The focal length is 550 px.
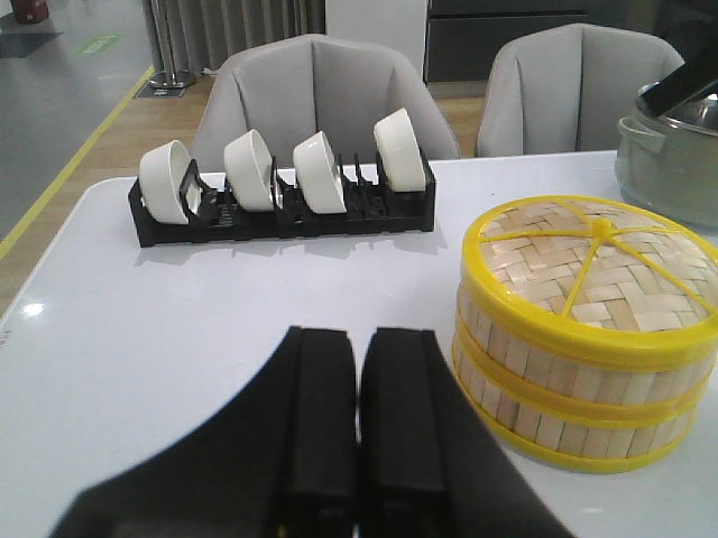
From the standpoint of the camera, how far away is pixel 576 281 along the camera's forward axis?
16.91 inches

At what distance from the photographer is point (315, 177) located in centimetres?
71.8

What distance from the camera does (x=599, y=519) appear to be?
1.389 feet

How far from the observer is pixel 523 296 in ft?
1.40

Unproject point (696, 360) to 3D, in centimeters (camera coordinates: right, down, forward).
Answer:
(24.1, 8.3, 39.7)

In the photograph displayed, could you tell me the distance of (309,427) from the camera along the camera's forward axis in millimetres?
82

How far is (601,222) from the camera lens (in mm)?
481

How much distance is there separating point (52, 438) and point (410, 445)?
20.43 inches

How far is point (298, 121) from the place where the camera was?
1.07 meters

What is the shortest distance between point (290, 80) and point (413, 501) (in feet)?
3.42

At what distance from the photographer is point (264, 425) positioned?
79 millimetres

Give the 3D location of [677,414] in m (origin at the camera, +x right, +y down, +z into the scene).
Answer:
(0.248, 0.133, 0.434)

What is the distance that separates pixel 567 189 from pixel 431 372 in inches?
33.72

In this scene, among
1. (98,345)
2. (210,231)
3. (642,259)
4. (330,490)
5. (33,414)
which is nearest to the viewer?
(330,490)

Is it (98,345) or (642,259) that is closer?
(642,259)

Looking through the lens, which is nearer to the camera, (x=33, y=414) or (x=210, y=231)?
(x=33, y=414)

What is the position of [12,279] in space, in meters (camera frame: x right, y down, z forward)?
(-1.304, 0.134, 2.084)

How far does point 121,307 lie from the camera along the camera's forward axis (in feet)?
2.11

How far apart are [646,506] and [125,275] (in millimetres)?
605

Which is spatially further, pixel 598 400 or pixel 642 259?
pixel 642 259

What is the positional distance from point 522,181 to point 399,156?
0.28 m

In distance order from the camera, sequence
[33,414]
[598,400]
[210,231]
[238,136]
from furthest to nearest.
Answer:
[238,136], [210,231], [33,414], [598,400]

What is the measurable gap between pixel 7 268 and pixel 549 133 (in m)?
2.04
